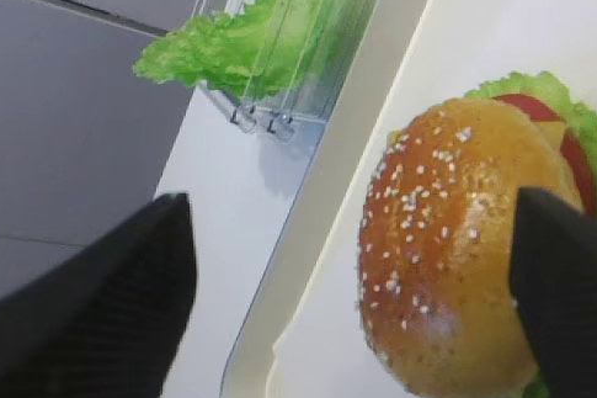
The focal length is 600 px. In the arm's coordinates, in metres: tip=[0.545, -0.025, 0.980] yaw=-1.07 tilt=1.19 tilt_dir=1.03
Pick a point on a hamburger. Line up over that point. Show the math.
Hamburger: pixel (491, 270)
Where the gripper would land: (510, 298)
Error right in the picture: about -0.003 m
Error up in the picture: about 0.007 m
Picture right, in the arm's axes = (cos(yaw), sin(yaw)) = (cos(-1.07), sin(-1.07)) = (0.480, -0.877)
Picture up, in the arm's axes = (-sin(yaw), cos(yaw)) = (0.877, 0.480)
Move = error right * picture right + error up * picture up = -0.003 * (0.480, -0.877) + 0.007 * (0.877, 0.480) = (0.005, 0.006) m
New position = tip + move = (0.545, -0.025) + (0.005, 0.006) = (0.550, -0.019) m
Distance to move = sqrt(0.005^2 + 0.006^2) = 0.008 m
Lined up before moving (within 0.02 m)? 0.008 < 0.02, so yes
